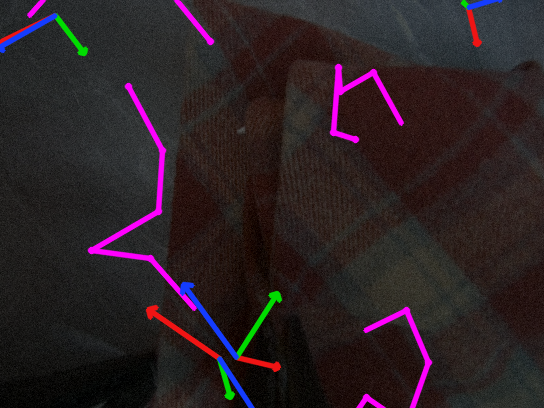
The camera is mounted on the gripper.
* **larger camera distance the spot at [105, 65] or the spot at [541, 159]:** the spot at [105, 65]
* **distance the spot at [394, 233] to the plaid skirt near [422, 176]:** 0.8 inches
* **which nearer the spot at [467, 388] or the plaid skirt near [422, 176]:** the plaid skirt near [422, 176]
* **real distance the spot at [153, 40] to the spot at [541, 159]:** 6.9 inches
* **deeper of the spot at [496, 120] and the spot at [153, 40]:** the spot at [153, 40]
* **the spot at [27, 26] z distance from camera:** 4.7 inches
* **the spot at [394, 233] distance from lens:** 3.2 inches
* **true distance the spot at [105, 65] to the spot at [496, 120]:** 6.7 inches
